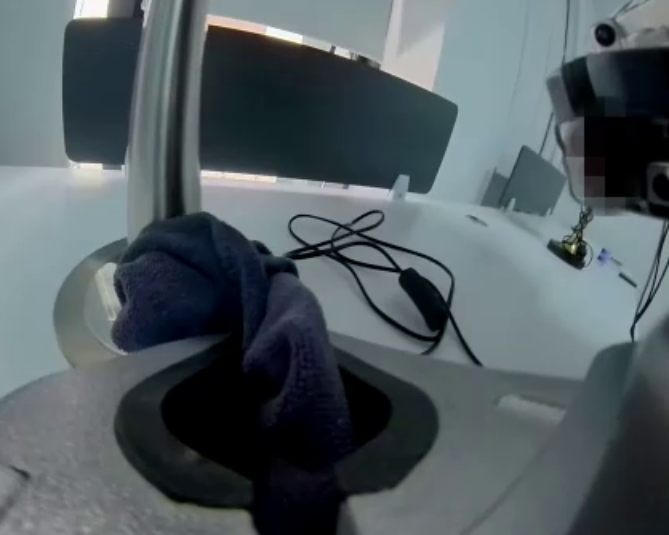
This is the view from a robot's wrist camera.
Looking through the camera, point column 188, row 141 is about 0.08 m away.
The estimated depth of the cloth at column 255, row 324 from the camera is 0.10 m.
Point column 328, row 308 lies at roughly 0.22 m from the camera.
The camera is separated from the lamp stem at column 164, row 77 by 0.06 m.
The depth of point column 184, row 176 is 0.09 m.
